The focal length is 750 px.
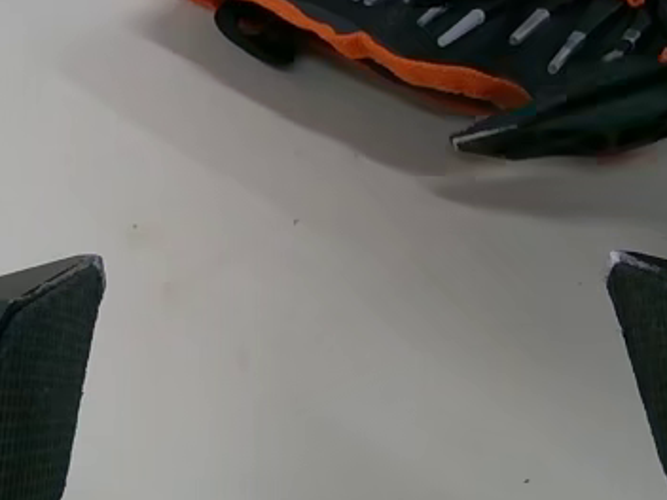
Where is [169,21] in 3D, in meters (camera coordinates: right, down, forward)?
(-0.060, -0.083, 0.263)

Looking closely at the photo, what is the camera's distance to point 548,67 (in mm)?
223

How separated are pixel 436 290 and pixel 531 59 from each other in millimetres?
86

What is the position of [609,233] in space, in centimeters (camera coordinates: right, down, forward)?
(7.2, -0.4, 19.8)

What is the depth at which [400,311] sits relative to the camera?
18.2 centimetres

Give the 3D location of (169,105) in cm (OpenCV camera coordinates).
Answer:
(-5.2, -4.6, 23.1)

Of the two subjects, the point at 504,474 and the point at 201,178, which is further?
the point at 201,178

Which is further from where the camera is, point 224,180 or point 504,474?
point 224,180

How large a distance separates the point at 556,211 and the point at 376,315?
0.200ft

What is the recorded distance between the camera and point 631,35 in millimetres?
225

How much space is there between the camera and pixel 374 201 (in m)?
0.205

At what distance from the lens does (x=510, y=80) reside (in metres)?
0.219

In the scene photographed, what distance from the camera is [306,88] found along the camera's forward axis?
0.789 ft

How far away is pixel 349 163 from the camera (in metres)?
0.216

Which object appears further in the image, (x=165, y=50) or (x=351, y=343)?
(x=165, y=50)

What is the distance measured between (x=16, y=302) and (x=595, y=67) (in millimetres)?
193

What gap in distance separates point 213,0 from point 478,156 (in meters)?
0.116

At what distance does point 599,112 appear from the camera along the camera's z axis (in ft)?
0.653

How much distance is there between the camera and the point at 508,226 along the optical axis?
0.655 ft

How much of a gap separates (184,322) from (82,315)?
8.3 centimetres

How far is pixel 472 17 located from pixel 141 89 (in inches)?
4.31
